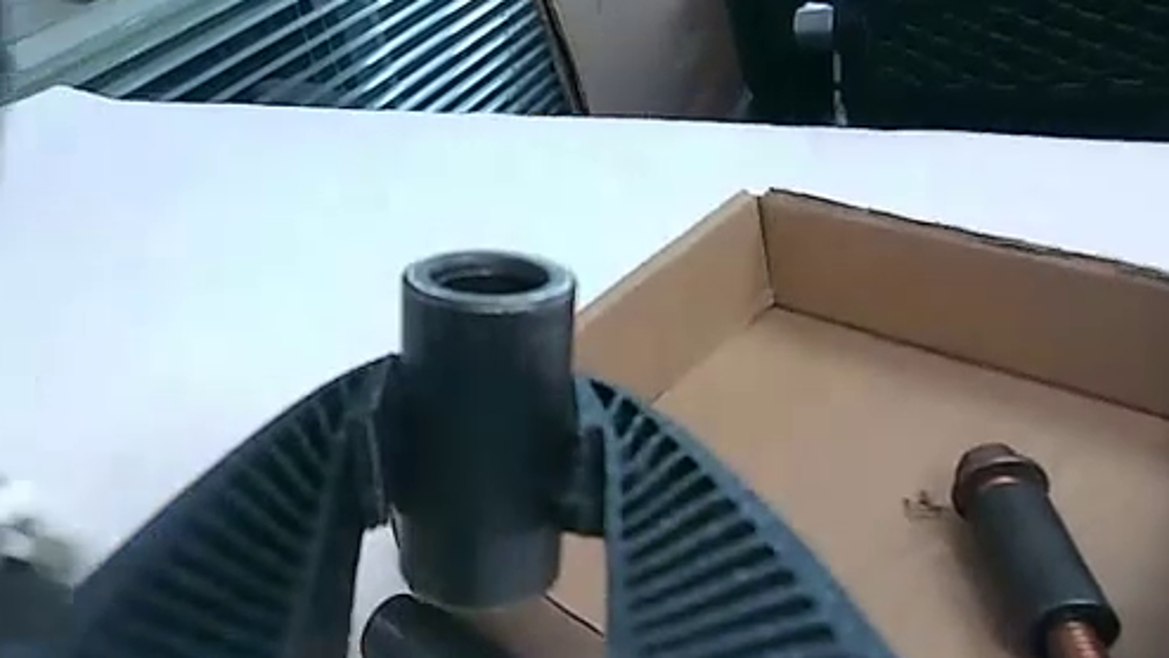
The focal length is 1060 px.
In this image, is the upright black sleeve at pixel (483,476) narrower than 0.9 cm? no
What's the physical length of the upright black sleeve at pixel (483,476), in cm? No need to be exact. about 4 cm
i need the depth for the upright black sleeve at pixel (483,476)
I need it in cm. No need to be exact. about 11 cm
